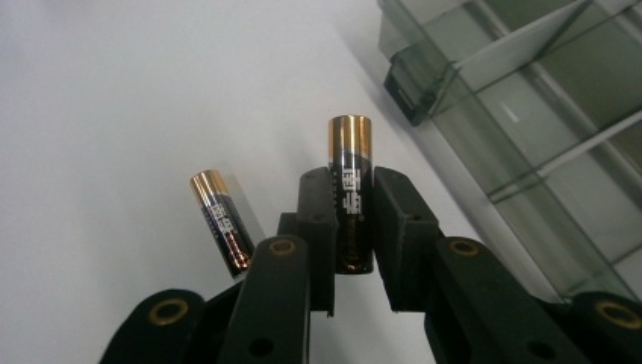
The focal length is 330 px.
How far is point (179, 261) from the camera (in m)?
0.152
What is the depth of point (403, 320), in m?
0.139
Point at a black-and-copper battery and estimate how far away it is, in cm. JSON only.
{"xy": [230, 234], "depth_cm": 14.0}
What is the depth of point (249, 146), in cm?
16.5
